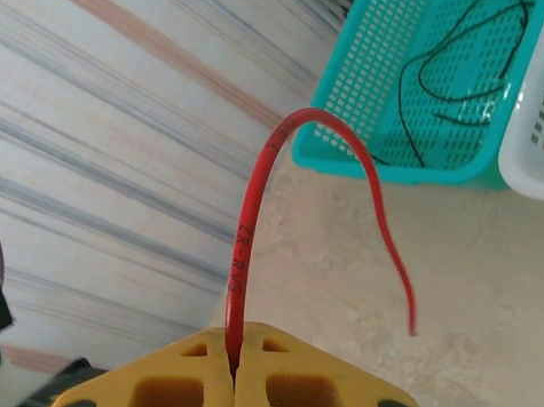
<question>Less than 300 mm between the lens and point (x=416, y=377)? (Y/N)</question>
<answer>N</answer>
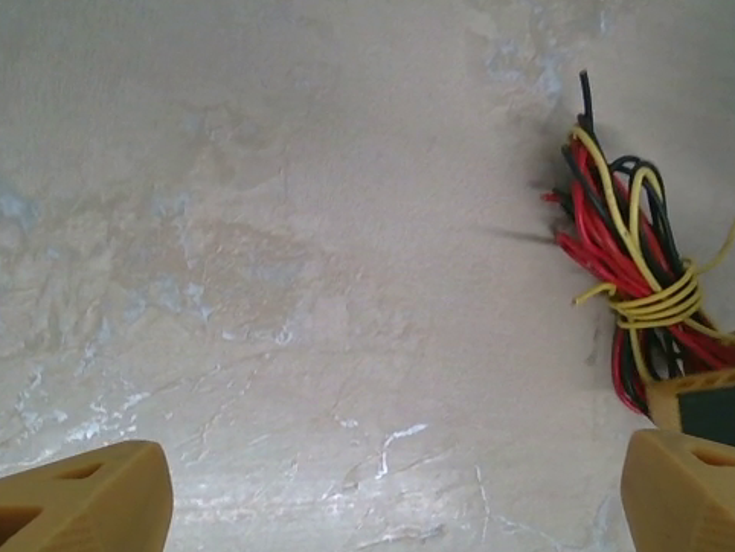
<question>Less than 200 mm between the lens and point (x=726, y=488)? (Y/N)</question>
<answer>Y</answer>
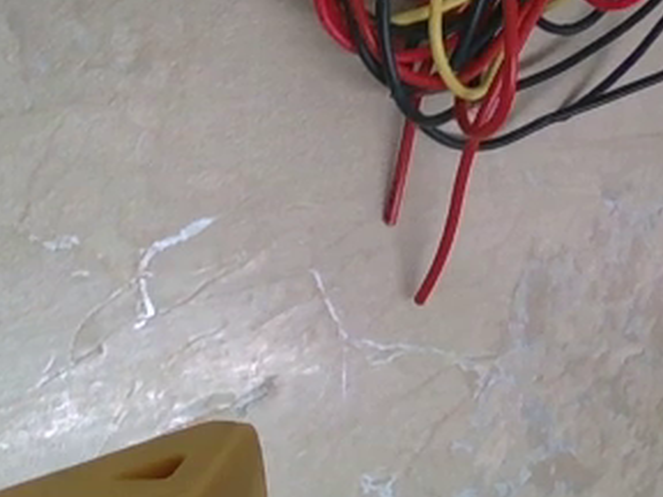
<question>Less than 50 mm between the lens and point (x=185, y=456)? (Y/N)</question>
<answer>N</answer>
